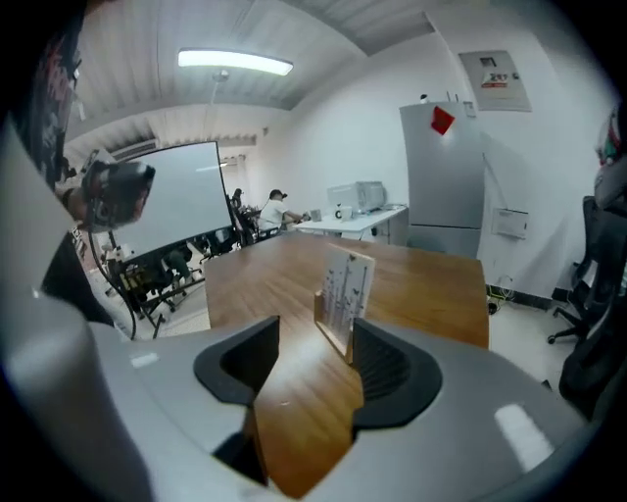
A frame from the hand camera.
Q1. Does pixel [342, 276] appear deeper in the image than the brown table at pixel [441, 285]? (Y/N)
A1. N

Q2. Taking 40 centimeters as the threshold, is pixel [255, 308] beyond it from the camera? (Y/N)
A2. N

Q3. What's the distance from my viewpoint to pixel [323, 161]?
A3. 204.5 centimeters

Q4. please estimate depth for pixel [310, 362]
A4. 18.7 centimeters

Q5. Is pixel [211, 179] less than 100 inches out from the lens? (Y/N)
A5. Y

